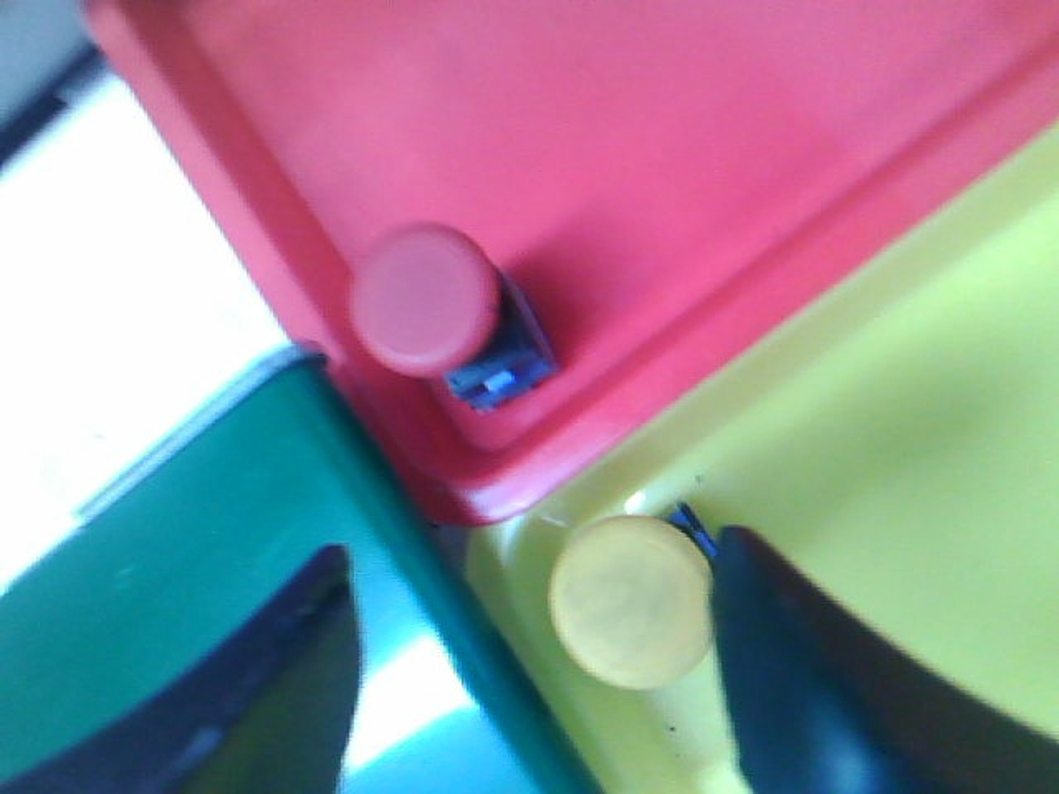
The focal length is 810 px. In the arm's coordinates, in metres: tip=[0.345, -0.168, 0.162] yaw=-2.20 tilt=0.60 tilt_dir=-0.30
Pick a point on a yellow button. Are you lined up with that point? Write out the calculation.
Yellow button: pixel (631, 579)
Going straight down, the gripper lands at: (615, 581)
Gap right in the image ≈ 0.004 m
Gap up in the image ≈ 0.000 m
Image right, in the arm's axes = (cos(yaw), sin(yaw)) = (cos(-2.20), sin(-2.20)) = (-0.589, -0.808)
Image up, in the arm's axes = (-sin(yaw), cos(yaw)) = (0.808, -0.589)
Move = gap right × image right + gap up × image up = 0.004 × (-0.589, -0.808) + 0.000 × (0.808, -0.589) = (-0.002, -0.003) m
New position = tip + move = (0.345, -0.168) + (-0.002, -0.003) = (0.343, -0.171) m
Length of the move = √((-0.002)² + (-0.003)²) = 0.004 m
Lined up (within 0.02 m)? 0.004 < 0.02, so yes
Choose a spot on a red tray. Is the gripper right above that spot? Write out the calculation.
Red tray: pixel (674, 169)
Going straight down, the gripper lands at: (615, 581)
Gap right in the image ≈ 0.017 m
Gap up in the image ≈ 0.128 m
Image right, in the arm's axes = (cos(yaw), sin(yaw)) = (cos(-2.20), sin(-2.20)) = (-0.589, -0.808)
Image up, in the arm's axes = (-sin(yaw), cos(yaw)) = (0.808, -0.589)
Move = gap right × image right + gap up × image up = 0.017 × (-0.589, -0.808) + 0.128 × (0.808, -0.589) = (0.093, -0.089) m
New position = tip + move = (0.345, -0.168) + (0.093, -0.089) = (0.438, -0.257) m
Length of the move = √(0.093² + (-0.089)²) = 0.129 m
Lined up (within 0.02 m)? 0.129 ≥ 0.02, so no
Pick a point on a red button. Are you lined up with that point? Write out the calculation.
Red button: pixel (427, 285)
Going straight down, the gripper lands at: (615, 581)
Gap right in the image ≈ -0.041 m
Gap up in the image ≈ 0.072 m
Image right, in the arm's axes = (cos(yaw), sin(yaw)) = (cos(-2.20), sin(-2.20)) = (-0.589, -0.808)
Image up, in the arm's axes = (-sin(yaw), cos(yaw)) = (0.808, -0.589)
Move = gap right × image right + gap up × image up = -0.041 × (-0.589, -0.808) + 0.072 × (0.808, -0.589) = (0.082, -0.009) m
New position = tip + move = (0.345, -0.168) + (0.082, -0.009) = (0.427, -0.177) m
Length of the move = √(0.082² + (-0.009)²) = 0.082 m
Lined up (within 0.02 m)? 0.082 ≥ 0.02, so no
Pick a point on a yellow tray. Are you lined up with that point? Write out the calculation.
Yellow tray: pixel (881, 437)
Going straight down, the gripper lands at: (615, 581)
Gap right in the image ≈ 0.072 m
Gap up in the image ≈ 0.039 m
Image right, in the arm's axes = (cos(yaw), sin(yaw)) = (cos(-2.20), sin(-2.20)) = (-0.589, -0.808)
Image up, in the arm's axes = (-sin(yaw), cos(yaw)) = (0.808, -0.589)
Move = gap right × image right + gap up × image up = 0.072 × (-0.589, -0.808) + 0.039 × (0.808, -0.589) = (-0.011, -0.081) m
New position = tip + move = (0.345, -0.168) + (-0.011, -0.081) = (0.334, -0.249) m
Length of the move = √((-0.011)² + (-0.081)²) = 0.082 m
Lined up (within 0.02 m)? 0.082 ≥ 0.02, so no
